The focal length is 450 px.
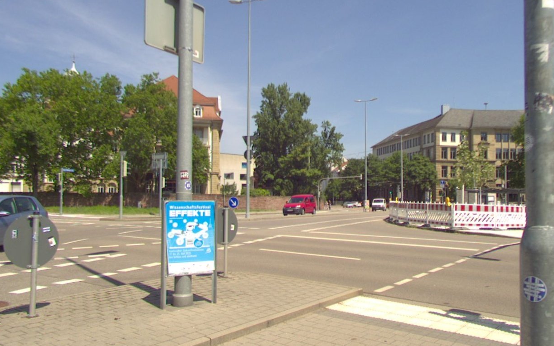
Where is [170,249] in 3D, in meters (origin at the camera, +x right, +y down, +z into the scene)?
(-2.87, 2.01, 12.26)

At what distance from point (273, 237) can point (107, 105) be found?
2083 inches

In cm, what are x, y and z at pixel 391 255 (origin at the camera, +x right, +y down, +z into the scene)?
(277, 194, 1072)

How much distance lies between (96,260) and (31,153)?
42.2 metres

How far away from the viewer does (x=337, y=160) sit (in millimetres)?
75967

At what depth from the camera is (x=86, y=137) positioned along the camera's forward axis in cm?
6863

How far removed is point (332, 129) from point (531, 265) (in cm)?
7083

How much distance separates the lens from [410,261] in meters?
9.71

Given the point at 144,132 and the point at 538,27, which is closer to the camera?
the point at 538,27

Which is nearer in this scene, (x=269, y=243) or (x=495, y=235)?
(x=269, y=243)

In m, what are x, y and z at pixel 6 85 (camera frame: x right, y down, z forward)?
(-35.38, -11.12, 60.93)

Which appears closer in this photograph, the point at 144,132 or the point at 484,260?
the point at 484,260

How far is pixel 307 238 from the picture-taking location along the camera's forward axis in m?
14.8

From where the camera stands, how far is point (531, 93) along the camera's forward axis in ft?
5.73

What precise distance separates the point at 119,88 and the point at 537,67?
227 ft

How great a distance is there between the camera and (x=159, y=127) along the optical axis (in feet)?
220

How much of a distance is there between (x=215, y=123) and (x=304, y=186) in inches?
757

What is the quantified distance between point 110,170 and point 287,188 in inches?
1089

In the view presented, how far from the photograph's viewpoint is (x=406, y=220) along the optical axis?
2269cm

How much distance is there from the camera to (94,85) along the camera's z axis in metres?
62.1

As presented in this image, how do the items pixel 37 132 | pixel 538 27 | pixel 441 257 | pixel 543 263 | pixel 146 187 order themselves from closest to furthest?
pixel 538 27 → pixel 543 263 → pixel 441 257 → pixel 37 132 → pixel 146 187

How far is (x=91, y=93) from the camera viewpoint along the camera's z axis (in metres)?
62.6

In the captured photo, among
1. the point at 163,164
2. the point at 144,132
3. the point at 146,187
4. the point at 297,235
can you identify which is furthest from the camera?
the point at 146,187
